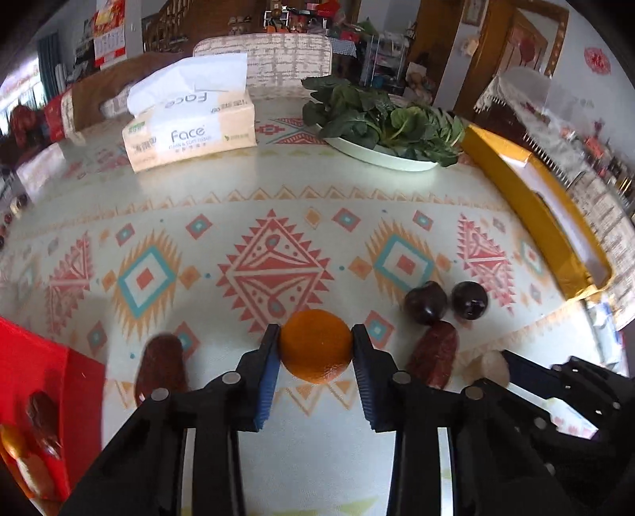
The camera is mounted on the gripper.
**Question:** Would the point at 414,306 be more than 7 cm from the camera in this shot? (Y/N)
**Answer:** Y

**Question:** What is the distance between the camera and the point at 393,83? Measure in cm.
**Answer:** 266.1 cm

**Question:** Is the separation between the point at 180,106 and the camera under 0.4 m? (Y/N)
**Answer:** Y

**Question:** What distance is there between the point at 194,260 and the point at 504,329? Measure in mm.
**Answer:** 236 mm

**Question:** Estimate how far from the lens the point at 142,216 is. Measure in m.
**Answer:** 0.167 m

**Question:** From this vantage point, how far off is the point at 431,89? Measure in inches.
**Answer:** 88.0 in

